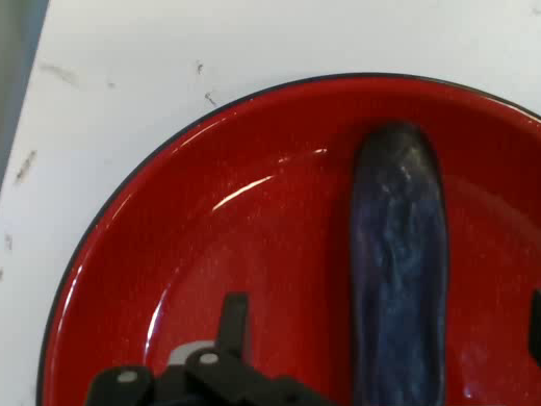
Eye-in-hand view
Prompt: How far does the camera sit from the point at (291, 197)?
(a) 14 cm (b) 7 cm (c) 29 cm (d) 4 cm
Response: c

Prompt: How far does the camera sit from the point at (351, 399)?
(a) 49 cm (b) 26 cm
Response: b

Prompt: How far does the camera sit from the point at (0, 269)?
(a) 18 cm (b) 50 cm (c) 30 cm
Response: c

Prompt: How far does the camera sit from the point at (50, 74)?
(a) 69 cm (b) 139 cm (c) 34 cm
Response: c

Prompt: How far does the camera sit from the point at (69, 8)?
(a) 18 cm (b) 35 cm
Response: b

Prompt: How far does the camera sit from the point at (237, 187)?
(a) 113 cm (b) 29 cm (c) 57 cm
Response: b

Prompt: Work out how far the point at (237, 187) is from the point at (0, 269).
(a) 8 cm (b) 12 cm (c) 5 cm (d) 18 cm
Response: b

